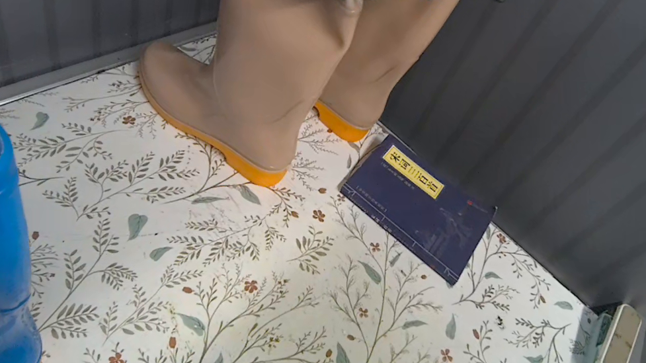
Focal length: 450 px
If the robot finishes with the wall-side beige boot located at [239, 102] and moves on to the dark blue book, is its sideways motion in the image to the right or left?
right

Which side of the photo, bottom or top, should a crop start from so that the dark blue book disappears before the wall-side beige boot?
bottom

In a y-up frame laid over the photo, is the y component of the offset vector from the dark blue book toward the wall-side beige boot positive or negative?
positive

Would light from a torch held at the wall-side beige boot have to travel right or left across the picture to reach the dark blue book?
right

